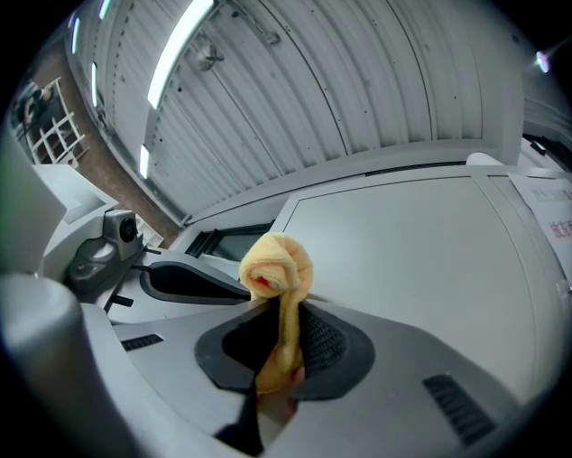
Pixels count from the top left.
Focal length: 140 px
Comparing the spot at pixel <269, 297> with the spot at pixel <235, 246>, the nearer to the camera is the spot at pixel <269, 297>.
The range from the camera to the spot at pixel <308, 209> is 21 centimeters.
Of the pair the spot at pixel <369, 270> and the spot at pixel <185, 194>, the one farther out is the spot at pixel <185, 194>.
